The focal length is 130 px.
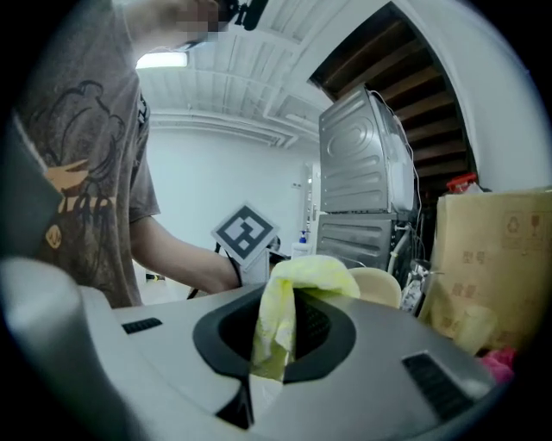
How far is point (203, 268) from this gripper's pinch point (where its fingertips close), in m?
0.10

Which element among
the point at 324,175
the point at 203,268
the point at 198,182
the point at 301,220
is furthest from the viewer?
the point at 301,220

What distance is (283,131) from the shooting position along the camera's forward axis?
1.89 m

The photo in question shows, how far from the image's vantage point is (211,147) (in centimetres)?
185.7

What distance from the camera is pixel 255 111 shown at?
5.775ft

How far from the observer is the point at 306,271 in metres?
0.08

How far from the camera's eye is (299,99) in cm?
129.3

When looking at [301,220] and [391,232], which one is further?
[301,220]

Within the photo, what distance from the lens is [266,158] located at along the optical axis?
7.371ft

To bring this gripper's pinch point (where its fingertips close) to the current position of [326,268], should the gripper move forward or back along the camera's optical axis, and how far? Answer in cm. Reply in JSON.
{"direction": "back", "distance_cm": 2.1}

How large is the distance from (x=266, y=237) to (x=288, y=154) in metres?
2.60

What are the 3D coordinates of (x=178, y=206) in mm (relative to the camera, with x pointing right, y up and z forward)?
(-1497, 185, 1713)

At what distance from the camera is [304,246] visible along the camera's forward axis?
533 millimetres

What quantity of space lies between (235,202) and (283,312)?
211.7 centimetres

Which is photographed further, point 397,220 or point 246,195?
point 246,195

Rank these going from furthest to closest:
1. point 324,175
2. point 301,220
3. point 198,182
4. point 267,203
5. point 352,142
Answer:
point 301,220 → point 267,203 → point 198,182 → point 324,175 → point 352,142

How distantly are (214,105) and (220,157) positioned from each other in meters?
0.84

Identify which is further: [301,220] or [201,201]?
[301,220]

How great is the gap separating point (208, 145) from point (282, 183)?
144.3 cm

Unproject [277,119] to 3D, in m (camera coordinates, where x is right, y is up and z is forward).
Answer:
(0.007, 1.442, 1.621)

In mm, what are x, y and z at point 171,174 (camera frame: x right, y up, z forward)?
(-1636, 683, 1633)

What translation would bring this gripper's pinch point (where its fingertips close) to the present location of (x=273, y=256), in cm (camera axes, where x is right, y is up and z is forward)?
(0.3, 0.8, 4.4)

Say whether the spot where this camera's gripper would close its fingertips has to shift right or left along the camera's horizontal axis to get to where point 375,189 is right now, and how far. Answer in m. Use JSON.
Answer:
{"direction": "right", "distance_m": 0.485}

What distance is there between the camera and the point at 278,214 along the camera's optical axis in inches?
91.92

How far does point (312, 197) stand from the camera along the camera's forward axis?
2.52m

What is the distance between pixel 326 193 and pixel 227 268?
833 millimetres

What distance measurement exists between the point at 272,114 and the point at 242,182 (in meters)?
1.15
